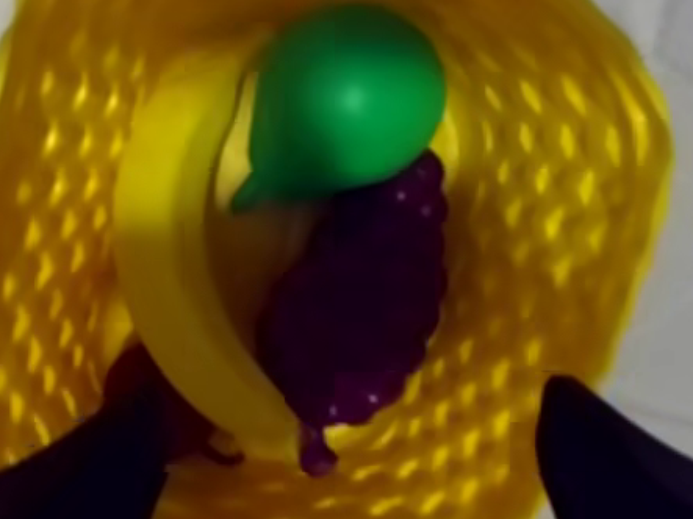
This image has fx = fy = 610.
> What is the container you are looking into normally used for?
Holding or carrying things
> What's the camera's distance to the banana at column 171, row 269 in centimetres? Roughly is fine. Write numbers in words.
Twenty centimetres.
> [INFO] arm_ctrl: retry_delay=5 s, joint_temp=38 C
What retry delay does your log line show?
The log shows a retry delay of 5 s.
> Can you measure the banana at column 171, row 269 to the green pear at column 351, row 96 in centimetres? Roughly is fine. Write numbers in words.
Eight centimetres.
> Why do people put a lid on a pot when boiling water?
A lid keeps the heat in, so the water boils faster.
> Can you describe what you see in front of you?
I'm looking down into a yellow basket with a patterned, shiny inside. It holds a banana, a rounded green item, a dark purple bunch that looks like grapes, and a dark red item partly hidden under the banana. Two dark gripper fingers show at the lower edges, and there is a pale surface outside the basket.
